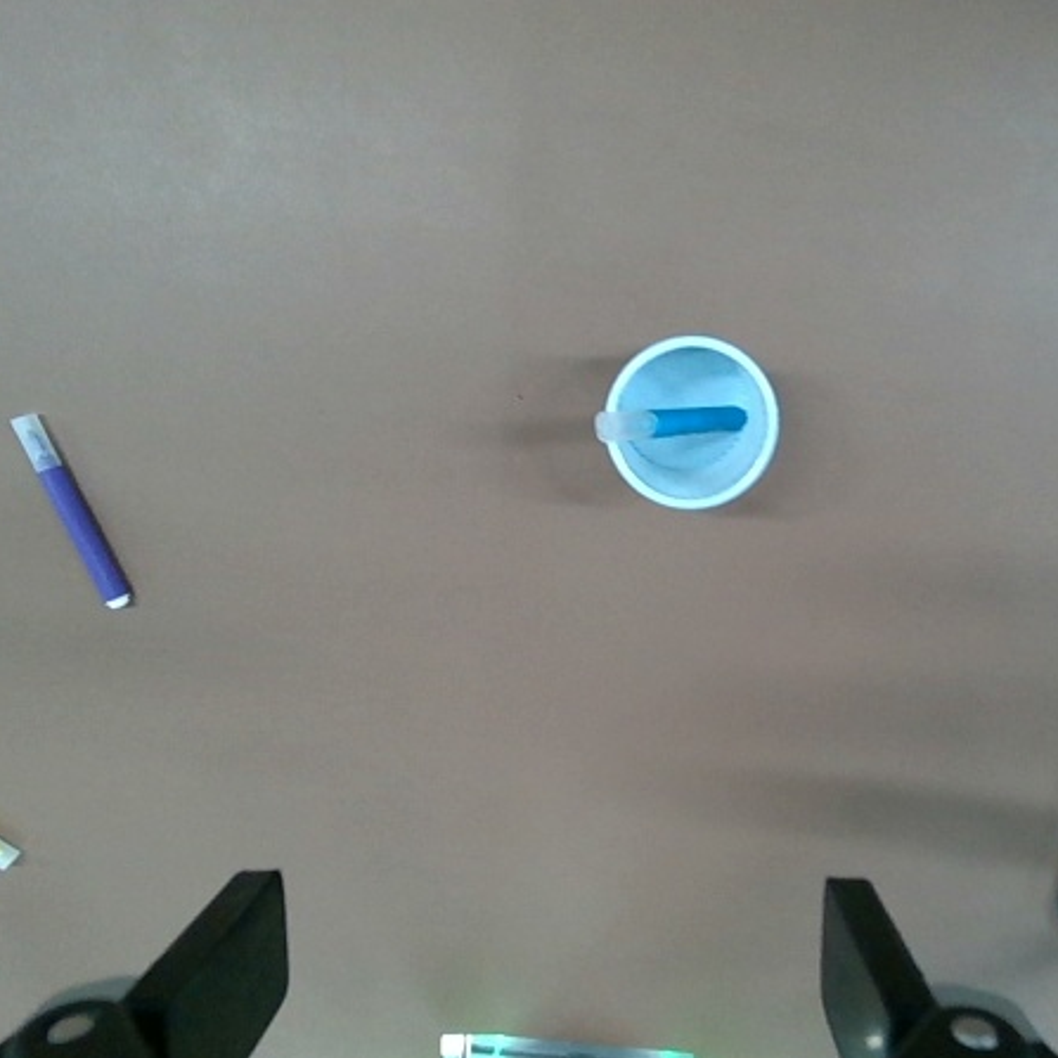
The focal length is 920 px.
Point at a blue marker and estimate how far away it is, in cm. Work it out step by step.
Position in the image: (57, 479)
Opposite edges: (23, 415), (124, 606)
Size in the image = sqrt((124 - 23)^2 + (606 - 415)^2) = 216 px
Real size: about 13.4 cm
Distance = focal length * real size / size in the image = 920 * 13.4 / 216 = 57.1 cm
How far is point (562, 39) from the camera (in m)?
0.518
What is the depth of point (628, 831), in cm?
65.3
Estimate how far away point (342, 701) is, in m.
0.628
